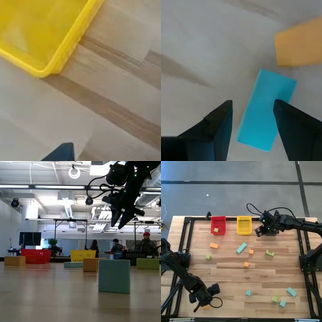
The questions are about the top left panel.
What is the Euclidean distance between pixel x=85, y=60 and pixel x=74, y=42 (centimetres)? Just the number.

2.7

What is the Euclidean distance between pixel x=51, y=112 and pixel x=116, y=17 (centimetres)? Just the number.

10.1

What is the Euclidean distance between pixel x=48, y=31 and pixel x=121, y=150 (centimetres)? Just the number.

12.3

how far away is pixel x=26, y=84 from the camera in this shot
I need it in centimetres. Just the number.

27.3

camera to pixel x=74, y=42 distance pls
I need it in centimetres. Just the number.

24.9

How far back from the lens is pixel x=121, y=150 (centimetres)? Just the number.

24.9

